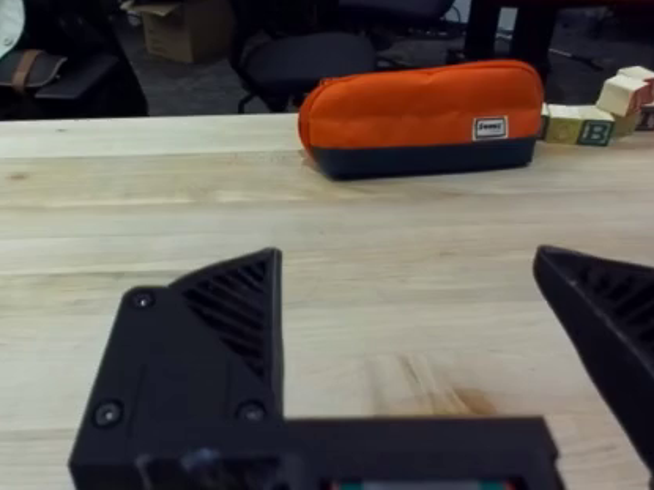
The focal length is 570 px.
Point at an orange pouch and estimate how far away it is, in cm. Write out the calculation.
Position in the image: (448, 118)
Opposite edges: (299, 132), (541, 110)
Apparent size = sqrt((541 - 299)^2 + (132 - 110)^2) = 243 px
True size: about 23.3 cm
Distance from the camera = focal length * true size / apparent size = 570 * 23.3 / 243 = 54.7 cm
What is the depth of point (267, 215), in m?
0.51
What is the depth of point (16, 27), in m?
1.05
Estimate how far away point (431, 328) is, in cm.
39.9
